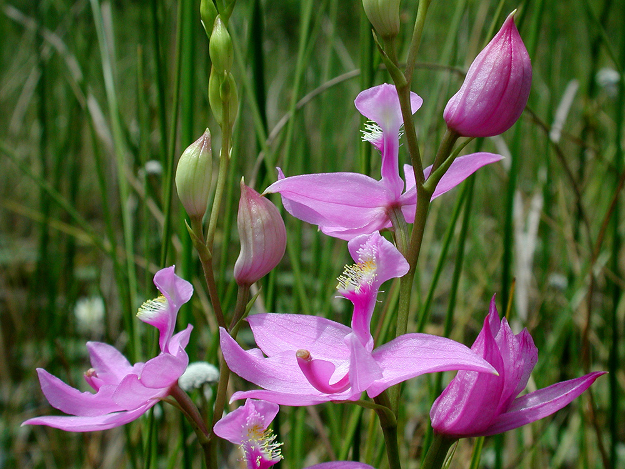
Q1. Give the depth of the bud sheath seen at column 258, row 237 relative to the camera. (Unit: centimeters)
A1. Approx. 13.4 centimeters.

